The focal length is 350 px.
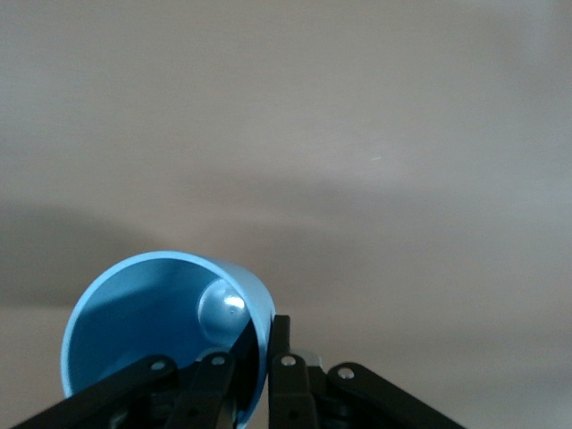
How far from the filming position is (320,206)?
33.9 cm

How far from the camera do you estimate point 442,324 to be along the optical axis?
0.427m

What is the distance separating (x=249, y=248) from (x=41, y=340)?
0.607 feet

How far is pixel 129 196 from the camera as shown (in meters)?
0.280

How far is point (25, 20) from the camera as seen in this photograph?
0.776 ft

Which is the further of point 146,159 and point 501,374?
point 501,374

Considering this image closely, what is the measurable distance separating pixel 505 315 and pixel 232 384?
1.584 feet

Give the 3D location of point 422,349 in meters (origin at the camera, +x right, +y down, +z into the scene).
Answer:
(0.164, 0.162, 0.424)

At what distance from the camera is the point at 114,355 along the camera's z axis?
0.491ft

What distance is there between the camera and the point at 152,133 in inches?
10.90

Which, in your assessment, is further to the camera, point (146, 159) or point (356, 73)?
point (356, 73)

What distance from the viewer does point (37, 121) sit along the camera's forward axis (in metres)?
0.250

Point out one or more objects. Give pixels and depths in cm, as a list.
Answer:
- small light-blue tapered plastic cup (165, 326): 18.2 cm

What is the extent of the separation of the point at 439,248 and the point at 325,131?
19.6 cm

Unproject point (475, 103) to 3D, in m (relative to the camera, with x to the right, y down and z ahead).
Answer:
(0.204, -0.126, 0.377)

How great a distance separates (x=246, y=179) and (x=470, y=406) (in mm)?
447

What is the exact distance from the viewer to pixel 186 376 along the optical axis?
0.112 metres

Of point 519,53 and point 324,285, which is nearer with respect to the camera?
point 324,285
